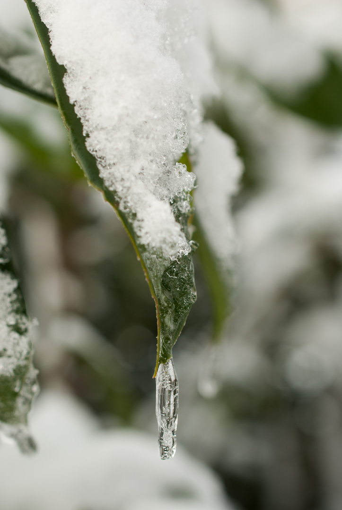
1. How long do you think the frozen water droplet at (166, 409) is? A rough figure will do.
The real-world length of the frozen water droplet at (166, 409) comes to approximately 17mm.
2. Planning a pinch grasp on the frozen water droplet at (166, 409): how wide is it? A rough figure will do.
From the image, the width of the frozen water droplet at (166, 409) is estimated at 4mm.
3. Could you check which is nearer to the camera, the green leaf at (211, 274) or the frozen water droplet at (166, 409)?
The green leaf at (211, 274) and the frozen water droplet at (166, 409) differ in depth, and the closer of them is the frozen water droplet.
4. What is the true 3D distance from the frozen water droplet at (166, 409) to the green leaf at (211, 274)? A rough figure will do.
The estimated distance from the green leaf at (211, 274) to the frozen water droplet at (166, 409) is 37mm.
